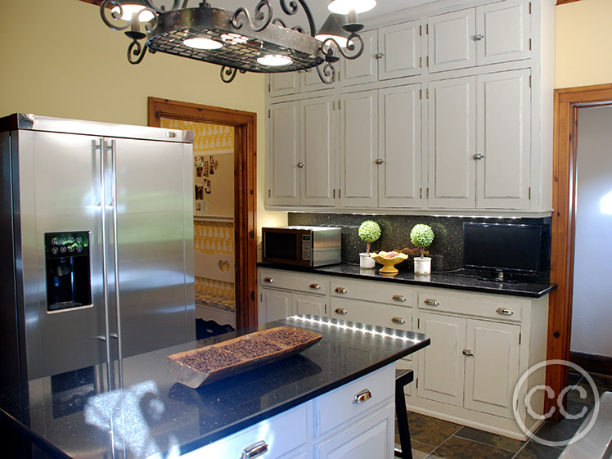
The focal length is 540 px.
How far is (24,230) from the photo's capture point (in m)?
2.52

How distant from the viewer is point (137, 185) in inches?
116

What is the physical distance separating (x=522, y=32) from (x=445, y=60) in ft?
1.66

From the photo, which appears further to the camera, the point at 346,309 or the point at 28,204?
the point at 346,309

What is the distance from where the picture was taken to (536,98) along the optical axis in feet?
10.8

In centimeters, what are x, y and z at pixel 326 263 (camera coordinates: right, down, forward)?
(17, 27, 427)

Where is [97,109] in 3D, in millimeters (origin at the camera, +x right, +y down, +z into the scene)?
(-1340, -774, 3457)

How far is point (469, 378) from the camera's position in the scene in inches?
135

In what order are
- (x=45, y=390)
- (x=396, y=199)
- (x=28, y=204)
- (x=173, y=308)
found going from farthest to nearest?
1. (x=396, y=199)
2. (x=173, y=308)
3. (x=28, y=204)
4. (x=45, y=390)

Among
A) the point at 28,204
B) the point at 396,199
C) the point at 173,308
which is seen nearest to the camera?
the point at 28,204

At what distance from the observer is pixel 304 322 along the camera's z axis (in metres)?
2.59

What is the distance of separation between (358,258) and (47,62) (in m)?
2.64

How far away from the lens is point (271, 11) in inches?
58.3

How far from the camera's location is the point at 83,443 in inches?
53.8

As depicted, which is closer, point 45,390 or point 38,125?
point 45,390

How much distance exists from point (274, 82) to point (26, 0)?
196 centimetres

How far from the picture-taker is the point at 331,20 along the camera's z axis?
183 centimetres

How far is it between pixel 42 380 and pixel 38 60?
2.12 meters

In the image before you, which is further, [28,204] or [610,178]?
[610,178]

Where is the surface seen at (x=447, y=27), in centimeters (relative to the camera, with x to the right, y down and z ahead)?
(95, -136, 361)

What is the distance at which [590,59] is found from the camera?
11.1 feet

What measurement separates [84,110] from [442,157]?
2.36 m

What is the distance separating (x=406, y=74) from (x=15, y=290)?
281 cm
